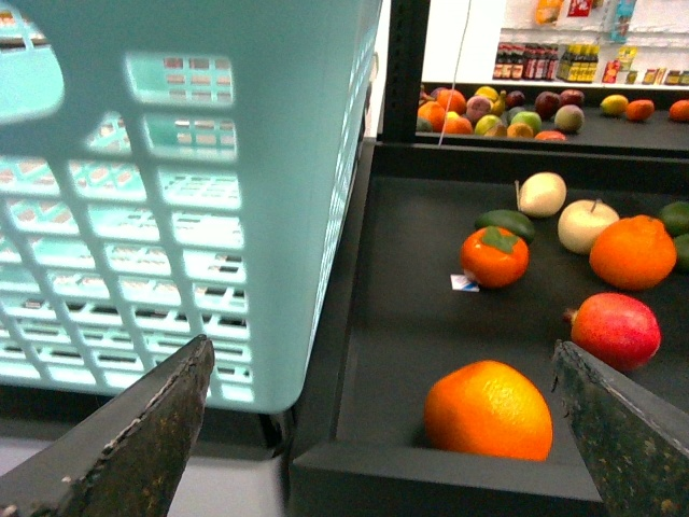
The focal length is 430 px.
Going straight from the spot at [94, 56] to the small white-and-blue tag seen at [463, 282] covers 533 mm.
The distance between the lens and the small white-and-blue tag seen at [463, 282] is 587 mm.
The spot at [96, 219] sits 158 mm from the camera.
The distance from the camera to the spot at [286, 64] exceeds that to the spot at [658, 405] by 39 mm.
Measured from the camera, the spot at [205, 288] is 180 mm away.
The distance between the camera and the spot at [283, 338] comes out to 189 mm.
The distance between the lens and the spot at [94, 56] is 114 mm.
